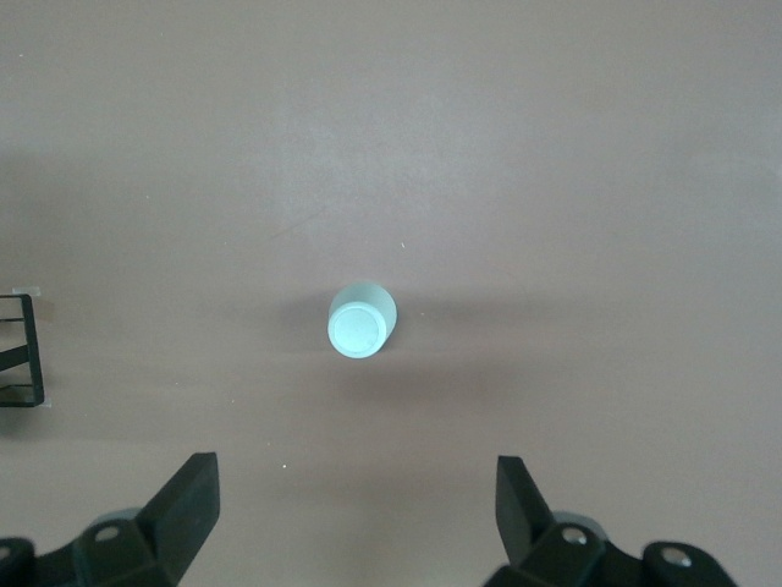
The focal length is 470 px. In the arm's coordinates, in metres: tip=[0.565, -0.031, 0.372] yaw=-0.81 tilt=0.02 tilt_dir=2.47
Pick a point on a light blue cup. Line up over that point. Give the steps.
Light blue cup: at (362, 312)
Going straight down, the gripper lands at: (384, 321)
Error right in the image ≈ -0.021 m
Error up in the image ≈ 0.009 m
Image right, in the arm's axes = (cos(yaw), sin(yaw)) = (cos(-0.81), sin(-0.81)) = (0.689, -0.724)
Image up, in the arm's axes = (-sin(yaw), cos(yaw)) = (0.724, 0.689)
Move = error right * image right + error up * image up = -0.021 * (0.689, -0.724) + 0.009 * (0.724, 0.689) = (-0.008, 0.021) m
Goal = tip + move = (0.565, -0.031) + (-0.008, 0.021) = (0.557, -0.010) m
Length of the move = sqrt((-0.008)^2 + 0.021^2) = 0.022 m
Already lined up (within 0.02 m)? 0.022 >= 0.02, so no
